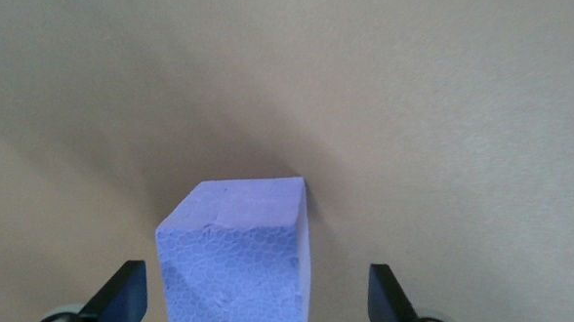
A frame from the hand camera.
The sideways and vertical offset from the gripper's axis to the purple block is 0.8 cm left and 2.5 cm up.
